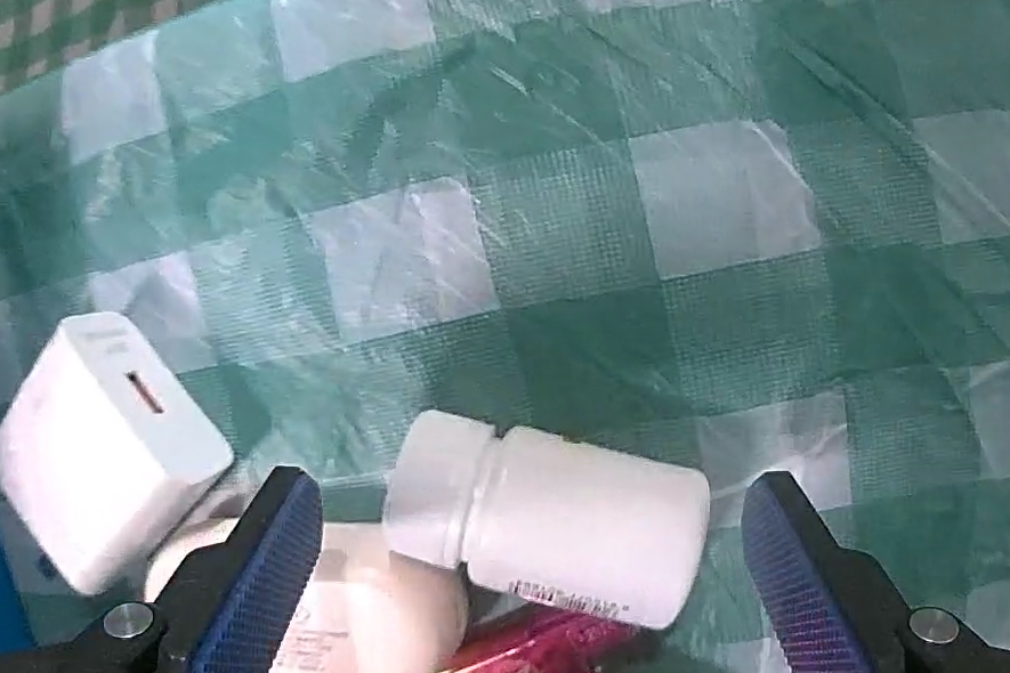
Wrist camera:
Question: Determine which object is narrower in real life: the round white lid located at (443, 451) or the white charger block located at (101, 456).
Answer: the round white lid

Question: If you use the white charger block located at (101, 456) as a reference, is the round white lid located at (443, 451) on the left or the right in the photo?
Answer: right

